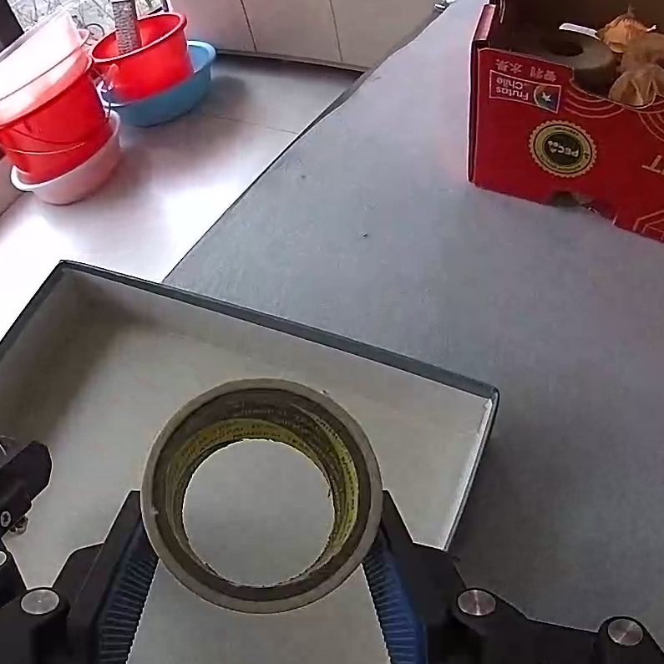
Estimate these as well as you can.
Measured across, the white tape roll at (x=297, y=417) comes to 46mm.
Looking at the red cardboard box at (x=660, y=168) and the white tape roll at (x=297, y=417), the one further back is the red cardboard box.
